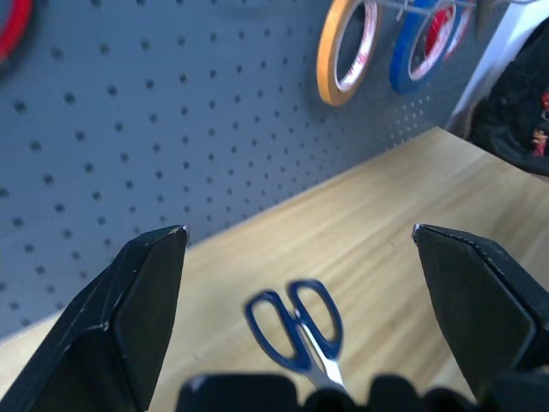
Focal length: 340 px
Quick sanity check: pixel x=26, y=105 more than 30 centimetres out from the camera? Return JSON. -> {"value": false}
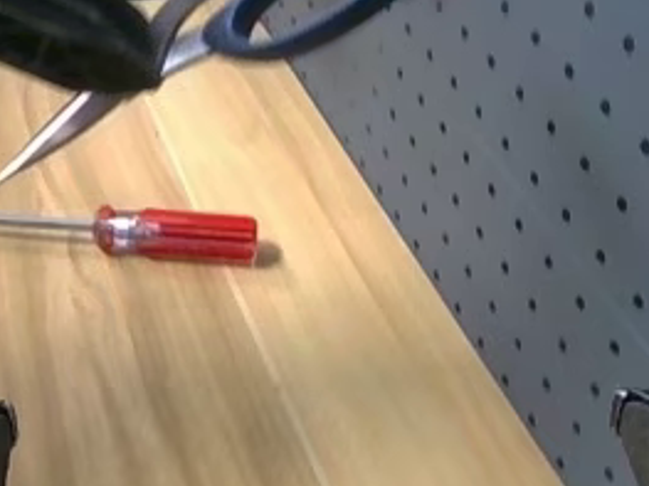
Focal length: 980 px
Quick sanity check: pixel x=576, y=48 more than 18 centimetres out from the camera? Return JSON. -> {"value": true}
